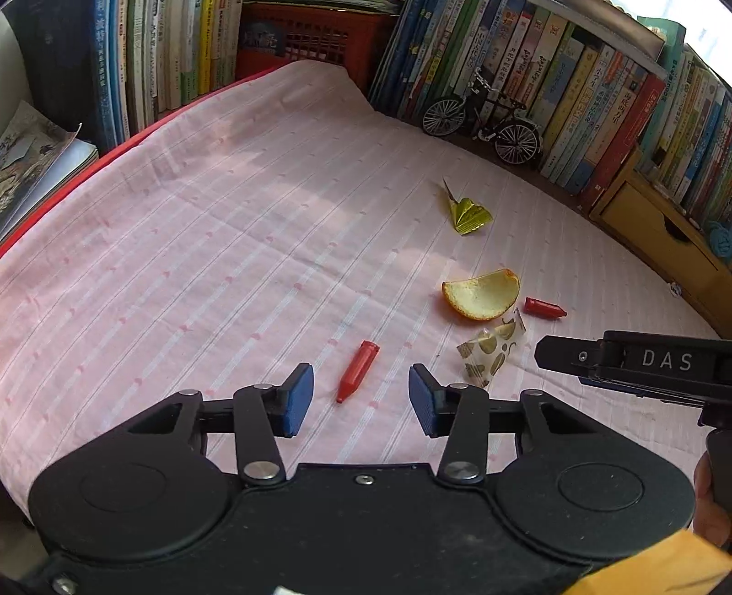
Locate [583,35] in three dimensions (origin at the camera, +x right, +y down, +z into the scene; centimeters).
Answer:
(27.8, -32.2, 27.3)

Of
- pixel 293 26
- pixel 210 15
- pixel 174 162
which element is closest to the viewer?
pixel 174 162

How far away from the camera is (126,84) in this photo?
26.6 cm

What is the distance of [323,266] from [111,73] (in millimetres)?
313

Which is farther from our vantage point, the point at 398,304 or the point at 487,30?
the point at 487,30

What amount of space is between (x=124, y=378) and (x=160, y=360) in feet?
0.100

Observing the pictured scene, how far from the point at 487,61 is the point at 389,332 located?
0.384 meters

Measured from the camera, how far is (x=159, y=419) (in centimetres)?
7.7

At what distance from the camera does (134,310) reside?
20.7 cm

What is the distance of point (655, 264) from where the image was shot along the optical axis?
14.96 inches

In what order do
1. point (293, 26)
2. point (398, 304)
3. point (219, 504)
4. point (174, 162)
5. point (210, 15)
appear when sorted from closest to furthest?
point (219, 504) → point (398, 304) → point (174, 162) → point (210, 15) → point (293, 26)

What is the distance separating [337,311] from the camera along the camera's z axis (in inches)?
9.46

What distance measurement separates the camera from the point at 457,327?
0.250 m

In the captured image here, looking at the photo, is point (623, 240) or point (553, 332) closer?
point (553, 332)

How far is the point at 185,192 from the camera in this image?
27.8 centimetres

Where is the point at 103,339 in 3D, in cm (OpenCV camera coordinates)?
(-18.5, 3.6, 18.9)

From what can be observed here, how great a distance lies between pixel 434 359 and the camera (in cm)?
23.2

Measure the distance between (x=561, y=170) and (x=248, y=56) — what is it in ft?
1.676

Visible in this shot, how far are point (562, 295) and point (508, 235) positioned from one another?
0.084m

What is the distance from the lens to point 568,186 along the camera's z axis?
0.431 metres

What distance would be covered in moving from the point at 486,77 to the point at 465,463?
47.2 centimetres

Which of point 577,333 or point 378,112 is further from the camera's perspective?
point 378,112

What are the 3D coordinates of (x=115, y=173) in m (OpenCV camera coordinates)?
(-0.215, -0.099, 0.226)
